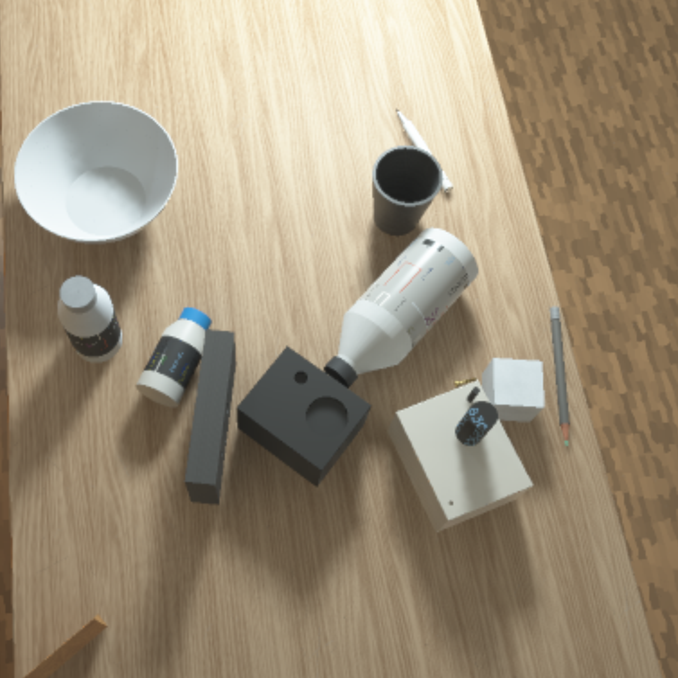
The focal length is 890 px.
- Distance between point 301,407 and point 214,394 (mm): 77 mm
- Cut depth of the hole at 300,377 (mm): 6 mm
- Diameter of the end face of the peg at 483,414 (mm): 24 mm
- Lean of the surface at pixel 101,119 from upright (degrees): 28 degrees
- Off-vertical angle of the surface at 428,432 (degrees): 90 degrees
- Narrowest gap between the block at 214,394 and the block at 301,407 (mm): 8 mm
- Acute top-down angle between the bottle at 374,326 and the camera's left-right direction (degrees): 50 degrees
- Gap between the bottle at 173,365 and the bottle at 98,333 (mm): 38 mm
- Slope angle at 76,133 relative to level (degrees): 58 degrees
